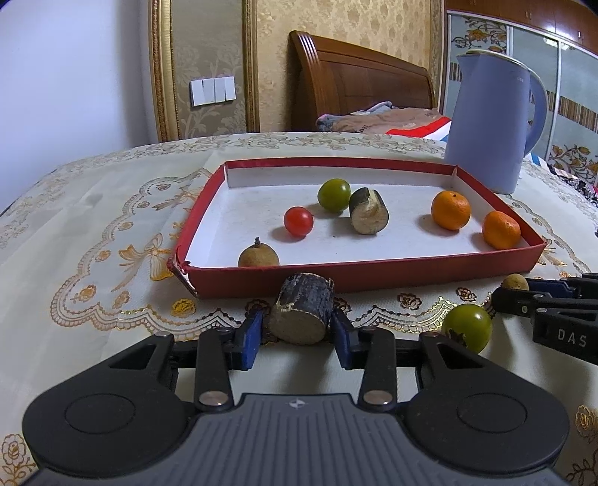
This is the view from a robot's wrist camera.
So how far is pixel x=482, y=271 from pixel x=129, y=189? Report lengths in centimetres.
44.3cm
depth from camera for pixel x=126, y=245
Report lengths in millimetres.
243mm
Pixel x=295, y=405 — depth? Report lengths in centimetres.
5.8cm
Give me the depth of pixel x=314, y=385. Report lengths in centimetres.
13.9cm
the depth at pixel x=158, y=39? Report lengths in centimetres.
58.5cm
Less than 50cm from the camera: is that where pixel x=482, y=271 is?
yes
